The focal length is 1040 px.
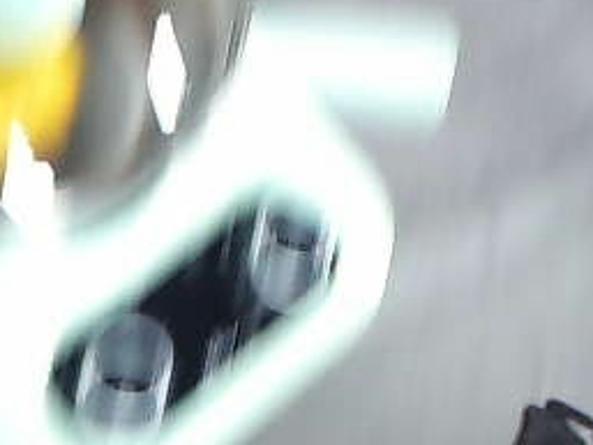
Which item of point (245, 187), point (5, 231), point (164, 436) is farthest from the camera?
point (245, 187)

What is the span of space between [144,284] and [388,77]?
0.117m

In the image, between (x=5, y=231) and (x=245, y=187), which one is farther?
(x=245, y=187)

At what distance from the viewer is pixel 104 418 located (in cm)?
37.6

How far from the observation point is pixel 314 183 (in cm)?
42.0

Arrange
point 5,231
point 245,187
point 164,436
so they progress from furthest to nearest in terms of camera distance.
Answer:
point 245,187, point 164,436, point 5,231

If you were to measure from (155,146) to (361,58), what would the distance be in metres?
0.093

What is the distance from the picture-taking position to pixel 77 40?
1.008ft

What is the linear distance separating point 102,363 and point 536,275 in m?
0.226

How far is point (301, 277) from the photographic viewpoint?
0.410 meters

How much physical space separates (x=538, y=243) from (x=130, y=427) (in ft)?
0.754

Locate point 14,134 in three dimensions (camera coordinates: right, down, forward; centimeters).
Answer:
(-8.2, -2.6, 30.0)

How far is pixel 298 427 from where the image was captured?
0.462 meters

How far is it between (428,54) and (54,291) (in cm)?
16.0

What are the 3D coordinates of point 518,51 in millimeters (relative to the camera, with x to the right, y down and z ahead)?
(107, -84, 534)

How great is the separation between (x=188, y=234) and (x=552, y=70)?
0.229 meters

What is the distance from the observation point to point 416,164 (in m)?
0.505

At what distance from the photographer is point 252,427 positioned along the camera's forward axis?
1.495 ft

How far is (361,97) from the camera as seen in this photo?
1.245 ft

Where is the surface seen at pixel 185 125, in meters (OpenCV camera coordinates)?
(-0.033, -0.030, 0.318)

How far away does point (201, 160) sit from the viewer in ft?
1.347
